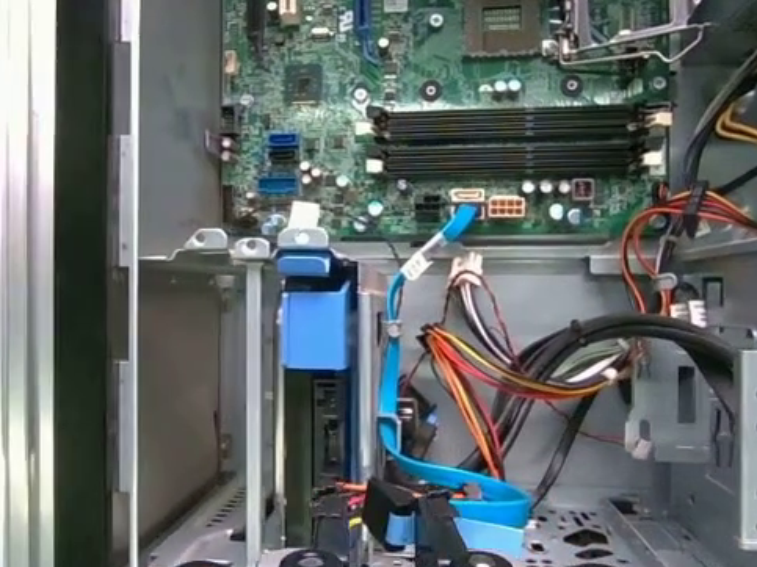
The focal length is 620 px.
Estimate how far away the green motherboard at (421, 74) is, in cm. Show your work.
Physical size ≈ 24.6 cm
Endpoints: (224, 74), (670, 74)
Apparent size = 670 - 224 = 446 px
Distance from the camera = focal length · physical size / apparent size = 620 · 24.6 / 446 = 34.2 cm
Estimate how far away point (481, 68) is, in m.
0.34
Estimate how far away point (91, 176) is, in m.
0.21
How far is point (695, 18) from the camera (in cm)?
30.3
